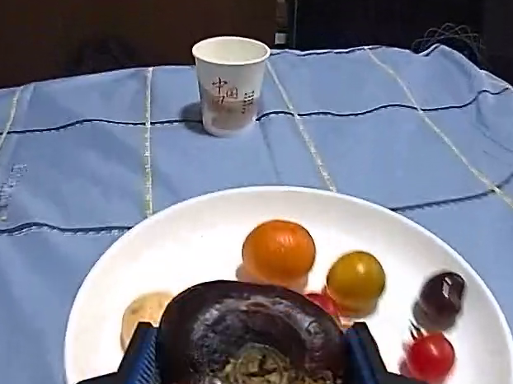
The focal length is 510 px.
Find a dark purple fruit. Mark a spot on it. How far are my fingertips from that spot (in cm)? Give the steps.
Where the fingertips would meet: pixel (249, 344), depth ≈ 13.1 cm
Dark purple fruit: pixel (250, 362), depth ≈ 10.2 cm
Ahead = object depth - fingertip depth = 10.2 - 13.1 = -2.9 cm
Right of the fingertips ≈ 0.0 cm
Down from the fingertips ≈ -0.4 cm
Total distance = √(ahead² + right² + down²) = √((-2.9)² + 0.0² + (-0.4)²) = 2.9 cm
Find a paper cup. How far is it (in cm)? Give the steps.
Pixel: (232, 64)
Edge pixels: (199, 89), (262, 80)
Size in the image = √((262 - 199)² + (89 - 80)²) = 64 px
True size ≈ 5.9 cm
Depth = focal length × true size / size in the image = 510 × 5.9 / 64 = 47.0 cm
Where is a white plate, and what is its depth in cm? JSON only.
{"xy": [190, 243], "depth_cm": 34.1}
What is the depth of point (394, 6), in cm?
125.0
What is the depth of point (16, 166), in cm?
43.6
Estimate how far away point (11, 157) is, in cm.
44.9
